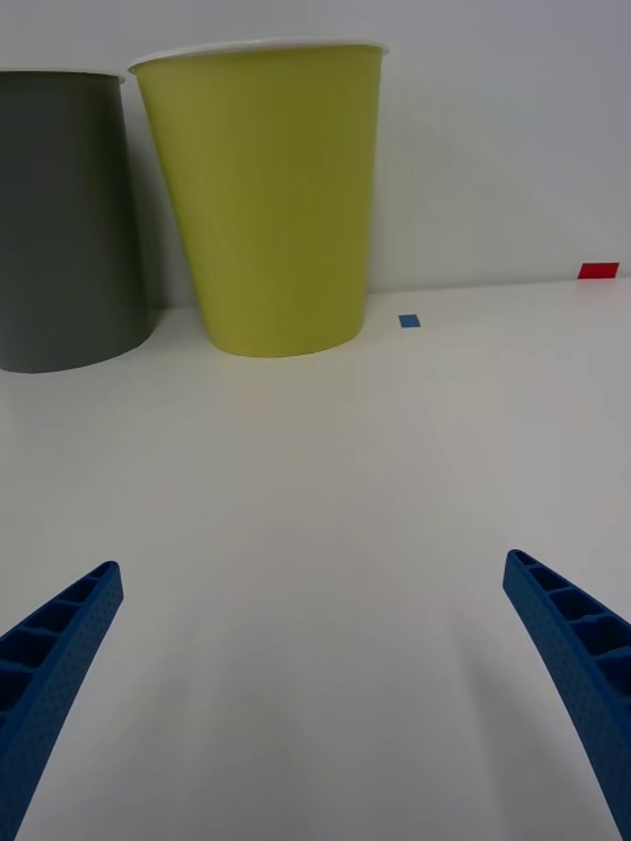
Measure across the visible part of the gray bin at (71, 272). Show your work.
Real size: about 23.5 cm
Edges: (74, 72), (74, 367)
Size in the image = 367 - 72 = 295 px
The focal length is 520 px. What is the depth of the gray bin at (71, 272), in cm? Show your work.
Distance = focal length * real size / size in the image = 520 * 23.5 / 295 = 41.4 cm
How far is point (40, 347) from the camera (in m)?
0.460
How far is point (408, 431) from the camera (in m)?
0.341
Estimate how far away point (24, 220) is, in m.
0.405
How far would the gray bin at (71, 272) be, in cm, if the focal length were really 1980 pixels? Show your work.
Distance = focal length * real size / size in the image = 1980 * 23.5 / 295 = 157.7 cm
